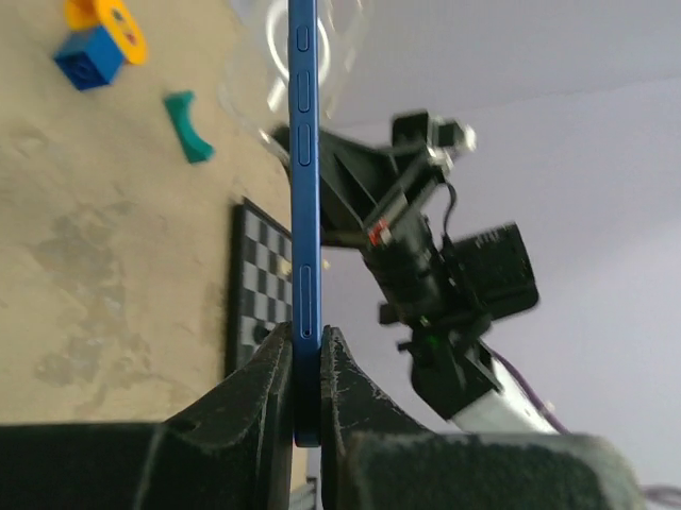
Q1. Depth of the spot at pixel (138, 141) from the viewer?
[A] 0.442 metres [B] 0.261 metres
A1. [A] 0.442 metres

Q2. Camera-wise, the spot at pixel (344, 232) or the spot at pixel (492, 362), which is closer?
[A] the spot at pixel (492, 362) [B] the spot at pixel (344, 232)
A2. [B] the spot at pixel (344, 232)

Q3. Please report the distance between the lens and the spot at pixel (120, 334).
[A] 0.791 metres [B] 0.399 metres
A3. [B] 0.399 metres

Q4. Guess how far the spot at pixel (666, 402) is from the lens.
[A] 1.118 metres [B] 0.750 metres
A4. [B] 0.750 metres

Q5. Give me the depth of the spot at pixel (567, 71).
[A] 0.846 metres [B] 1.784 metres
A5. [A] 0.846 metres

